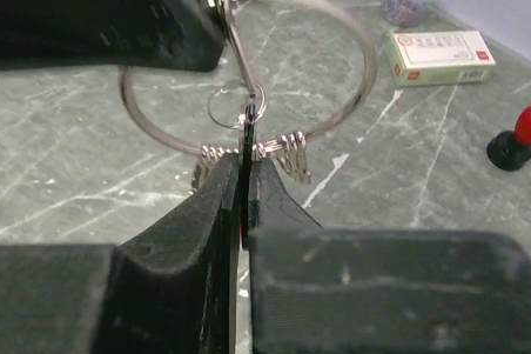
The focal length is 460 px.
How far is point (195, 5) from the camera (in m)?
0.12
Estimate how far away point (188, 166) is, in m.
0.45
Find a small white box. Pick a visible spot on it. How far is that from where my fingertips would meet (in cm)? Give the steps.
Where the fingertips would meet: pixel (257, 162), depth ≈ 14.9 cm
Small white box: pixel (452, 57), depth ≈ 52.9 cm
Ahead = object depth − fingertip depth = 52.9 − 14.9 = 38.0 cm
Right of the fingertips ≈ 21.6 cm
Down from the fingertips ≈ -7.7 cm
Distance = √(ahead² + right² + down²) = √(38.0² + 21.6² + (-7.7)²) = 44.4 cm
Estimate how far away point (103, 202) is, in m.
0.42
